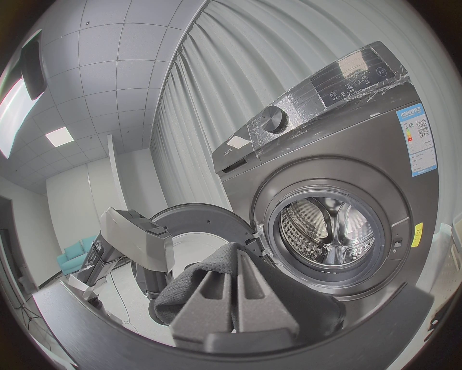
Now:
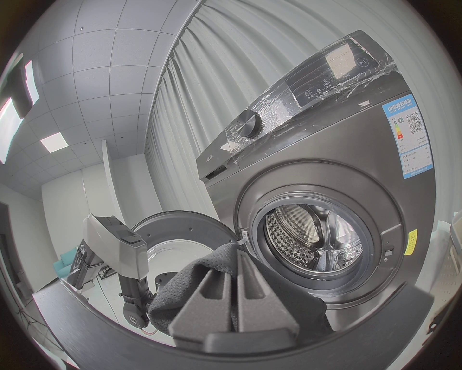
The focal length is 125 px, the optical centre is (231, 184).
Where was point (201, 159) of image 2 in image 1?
[217, 153]
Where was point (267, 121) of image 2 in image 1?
[292, 117]
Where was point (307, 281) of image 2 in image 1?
[319, 274]
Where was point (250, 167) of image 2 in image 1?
[272, 161]
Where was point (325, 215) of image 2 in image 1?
[335, 212]
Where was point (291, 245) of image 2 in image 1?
[300, 240]
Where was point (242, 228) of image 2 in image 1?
[257, 221]
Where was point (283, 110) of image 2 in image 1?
[309, 109]
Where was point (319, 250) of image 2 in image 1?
[327, 246]
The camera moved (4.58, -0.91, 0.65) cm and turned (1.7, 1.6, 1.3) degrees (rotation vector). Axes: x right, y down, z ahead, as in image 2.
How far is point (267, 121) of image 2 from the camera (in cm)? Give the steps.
Same point in image 1: (292, 117)
Lens distortion: too large to triangulate
Depth by eye: about 22.0 cm
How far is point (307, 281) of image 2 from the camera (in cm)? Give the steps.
Same point in image 1: (319, 274)
Lens distortion: too large to triangulate
Depth by eye: about 29.6 cm
